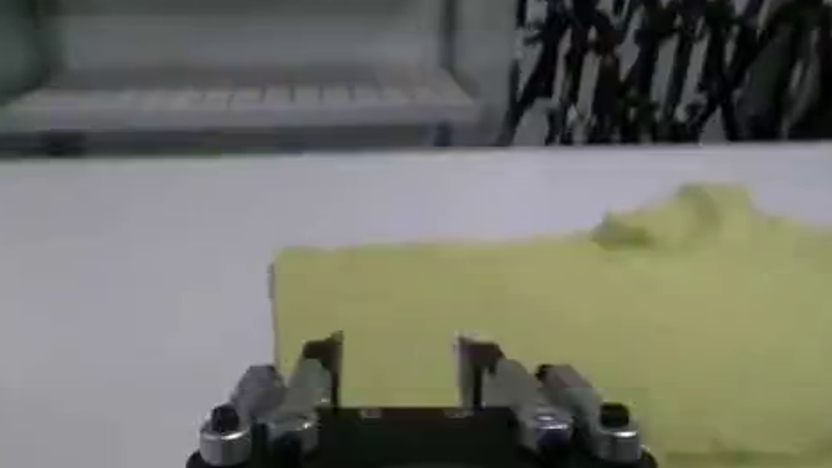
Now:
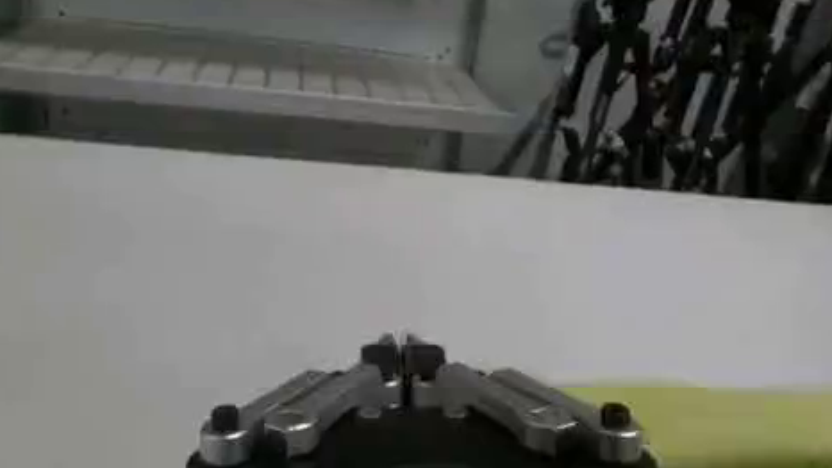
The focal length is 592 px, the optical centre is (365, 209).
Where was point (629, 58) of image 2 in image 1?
[593, 37]
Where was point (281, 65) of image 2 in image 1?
[275, 83]
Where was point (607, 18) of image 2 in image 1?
[569, 3]
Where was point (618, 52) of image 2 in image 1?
[581, 34]
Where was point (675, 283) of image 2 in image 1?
[558, 212]
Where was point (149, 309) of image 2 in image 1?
[153, 259]
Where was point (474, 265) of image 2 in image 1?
[396, 213]
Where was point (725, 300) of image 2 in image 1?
[595, 221]
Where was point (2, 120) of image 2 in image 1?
[47, 159]
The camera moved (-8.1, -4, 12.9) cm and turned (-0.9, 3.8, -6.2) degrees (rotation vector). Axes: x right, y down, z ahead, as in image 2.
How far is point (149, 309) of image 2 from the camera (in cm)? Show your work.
Match in image 1: (153, 259)
Lens distortion: small
With the camera's turn undone = (153, 259) rotated by (0.9, -3.8, 6.2) degrees = (104, 225)
Parallax in y = 225 − 309 = -84 px
Pixels from centre = 225 − 209 = 16 px
Depth = (focal length × move down − pixels from centre × move ahead) / parallax = (592 × (-4) − 16 × 12.9) / (-84) = (-2368 − 206.4) / (-84) = -2574.4 / (-84) = 30.6 cm
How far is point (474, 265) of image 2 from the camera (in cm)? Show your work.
Match in image 1: (396, 213)
Lens distortion: small
With the camera's turn undone = (396, 213) rotated by (0.9, -3.8, 6.2) degrees = (357, 205)
Parallax in x = 357 − 474 = -117 px
Pixels from centre = 357 − 365 = -8 px
Depth = (focal length × move right − pixels from centre × move ahead) / parallax = (592 × (-8.1) − (-8) × 12.9) / (-117) = (-4795.2 − (-103.2)) / (-117) = -4692 / (-117) = 40.1 cm
